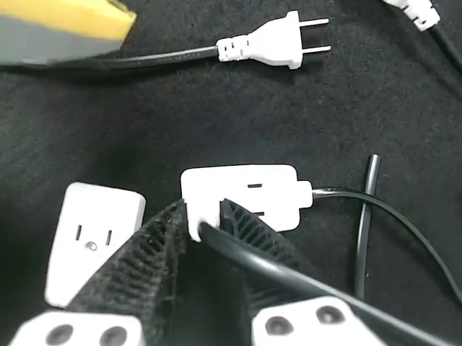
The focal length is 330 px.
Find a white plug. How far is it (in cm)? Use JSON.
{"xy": [273, 45], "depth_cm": 15.2}
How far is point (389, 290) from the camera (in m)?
0.16
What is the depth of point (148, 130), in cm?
15.5
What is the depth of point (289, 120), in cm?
16.1
